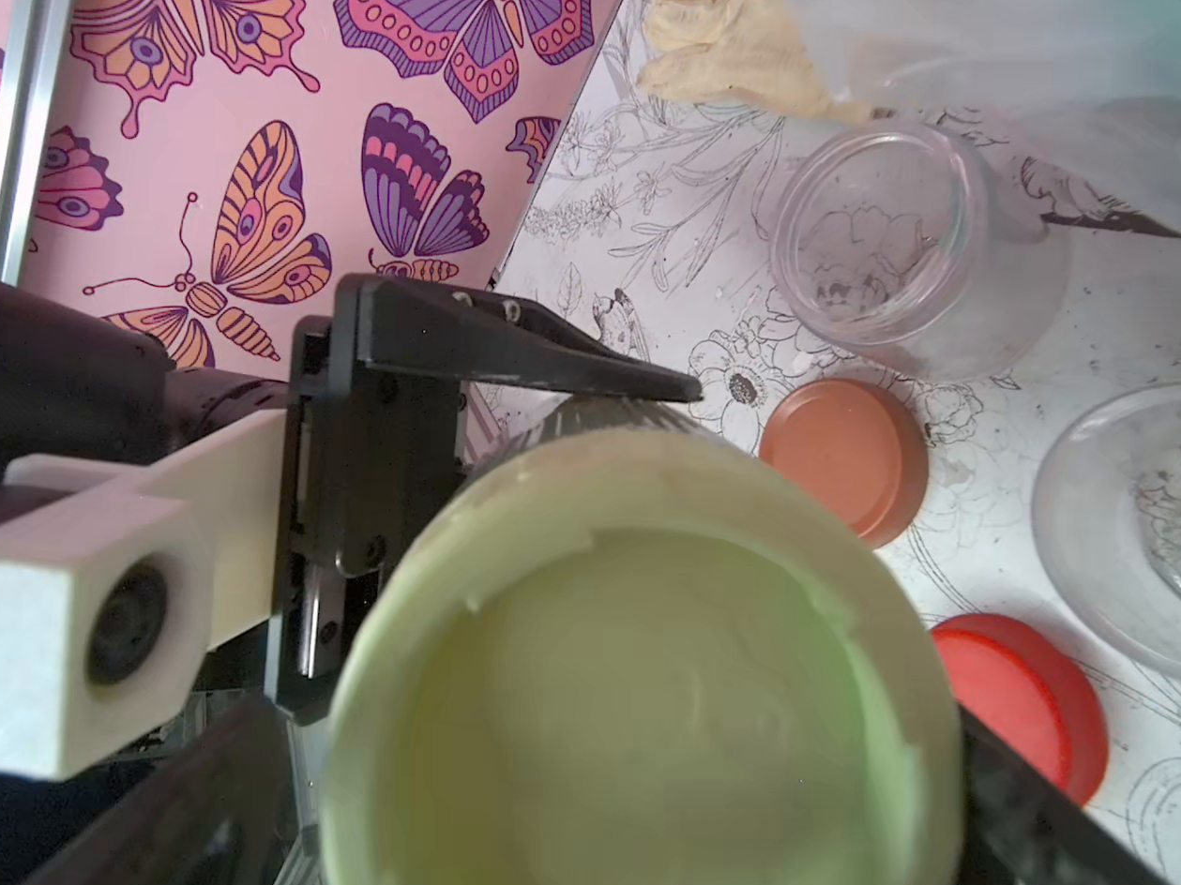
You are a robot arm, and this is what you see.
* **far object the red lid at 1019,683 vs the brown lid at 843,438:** the brown lid
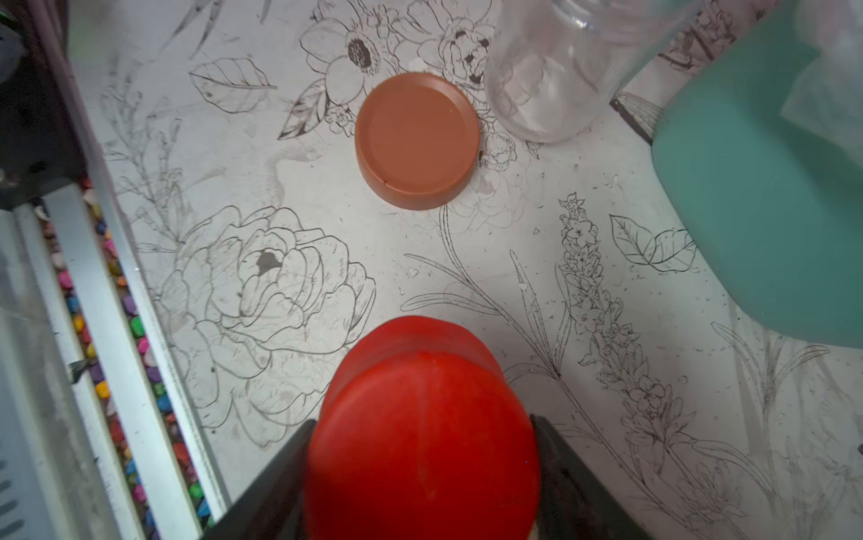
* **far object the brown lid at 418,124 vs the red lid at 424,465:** the brown lid
